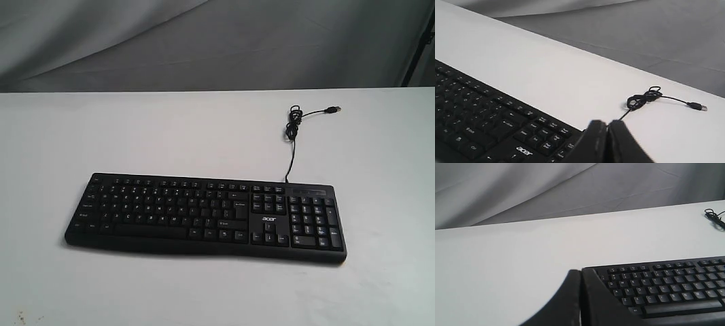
required lateral move for the keyboard seen at x=476, y=121	Left
